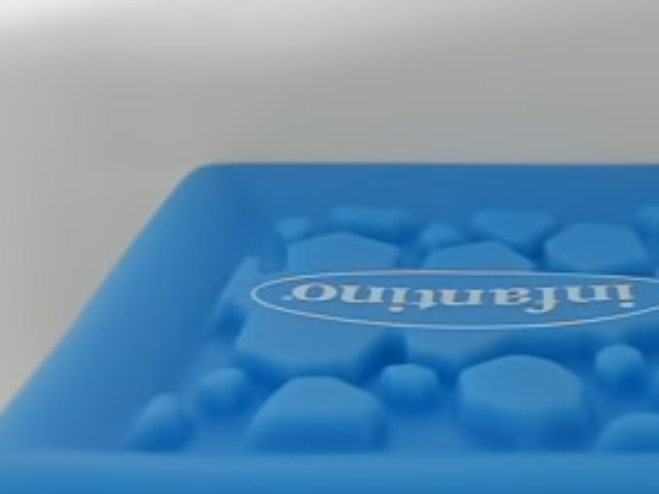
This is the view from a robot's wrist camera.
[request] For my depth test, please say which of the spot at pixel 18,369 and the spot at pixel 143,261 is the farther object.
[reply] the spot at pixel 18,369
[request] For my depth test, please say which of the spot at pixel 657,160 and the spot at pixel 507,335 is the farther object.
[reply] the spot at pixel 657,160
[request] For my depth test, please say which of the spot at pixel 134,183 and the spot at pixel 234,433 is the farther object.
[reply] the spot at pixel 134,183
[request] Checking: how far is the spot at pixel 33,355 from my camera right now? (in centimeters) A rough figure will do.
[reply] 13 centimetres
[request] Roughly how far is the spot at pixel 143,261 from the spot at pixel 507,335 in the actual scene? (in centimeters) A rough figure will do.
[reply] 3 centimetres
